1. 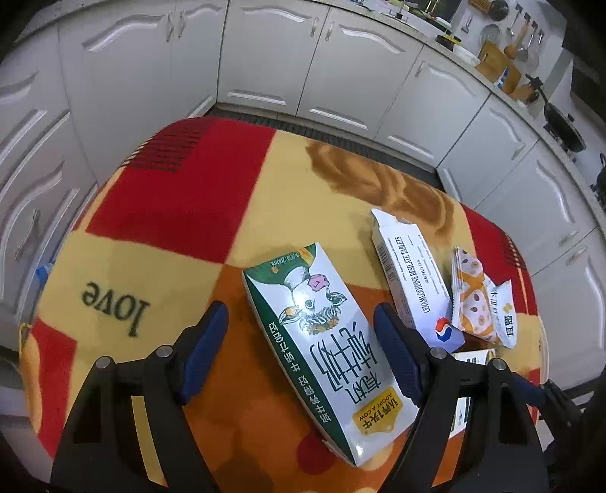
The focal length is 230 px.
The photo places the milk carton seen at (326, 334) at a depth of eleven centimetres.
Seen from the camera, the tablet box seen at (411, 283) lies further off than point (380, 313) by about five centimetres.
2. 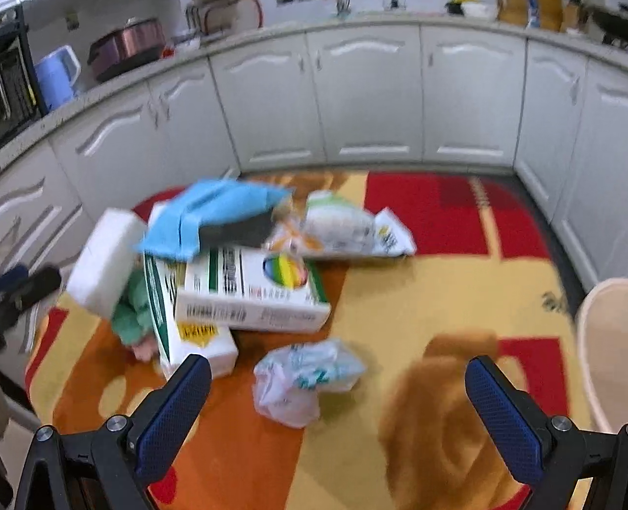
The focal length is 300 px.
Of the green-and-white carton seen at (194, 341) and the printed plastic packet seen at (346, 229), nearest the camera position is the green-and-white carton.
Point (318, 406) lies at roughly sixteen centimetres from the camera.
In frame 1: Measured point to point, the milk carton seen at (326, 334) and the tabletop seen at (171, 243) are twelve centimetres apart.
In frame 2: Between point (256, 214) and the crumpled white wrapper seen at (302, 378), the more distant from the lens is point (256, 214).
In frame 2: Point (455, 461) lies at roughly thirteen centimetres from the camera.
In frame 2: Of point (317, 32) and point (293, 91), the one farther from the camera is point (293, 91).
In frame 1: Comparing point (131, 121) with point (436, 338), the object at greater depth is point (131, 121).
